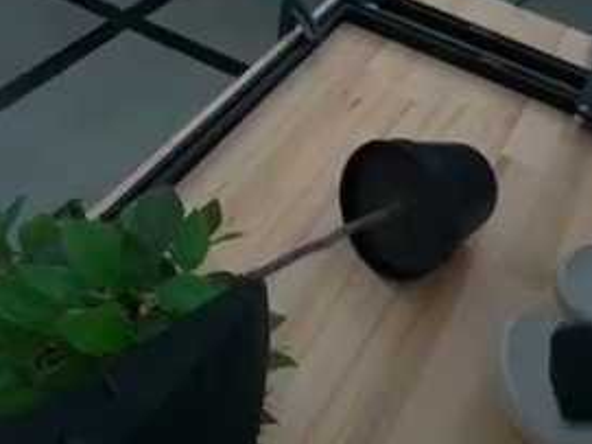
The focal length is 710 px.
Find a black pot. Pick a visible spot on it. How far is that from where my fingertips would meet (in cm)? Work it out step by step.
Where the fingertips would meet: pixel (453, 321), depth ≈ 11.0 cm
Black pot: pixel (429, 178), depth ≈ 56.9 cm
Ahead = object depth - fingertip depth = 56.9 - 11.0 = 45.9 cm
Right of the fingertips ≈ 2.3 cm
Down from the fingertips ≈ -3.4 cm
Straight-line distance = sqrt(ahead^2 + right^2 + down^2) = sqrt(45.9^2 + 2.3^2 + (-3.4)^2) = 46.1 cm
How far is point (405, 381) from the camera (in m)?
0.560
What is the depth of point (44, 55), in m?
2.036
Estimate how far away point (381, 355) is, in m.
0.572
